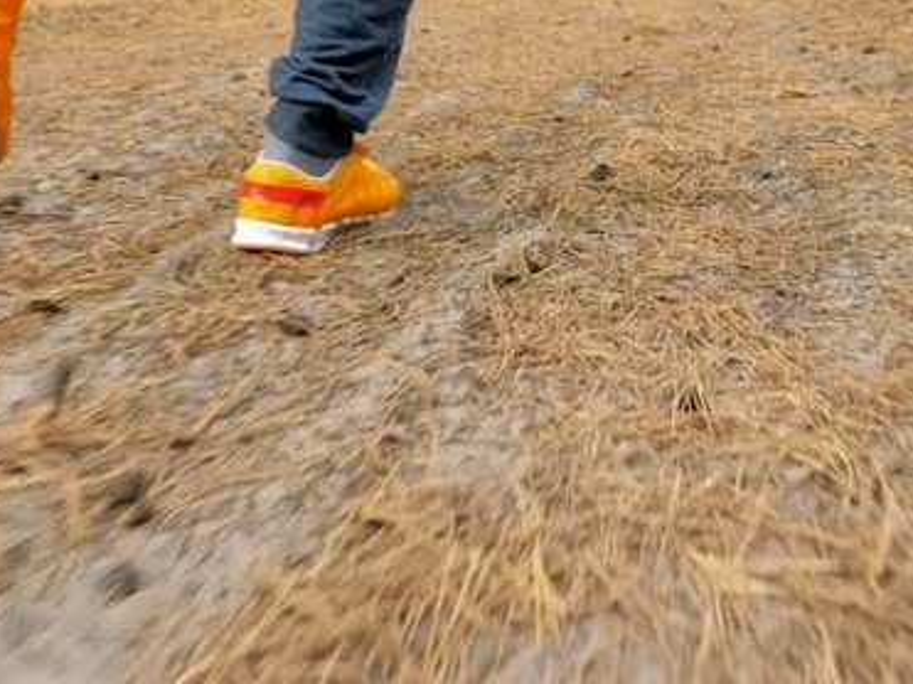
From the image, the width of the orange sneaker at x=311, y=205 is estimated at 0.1 meters.
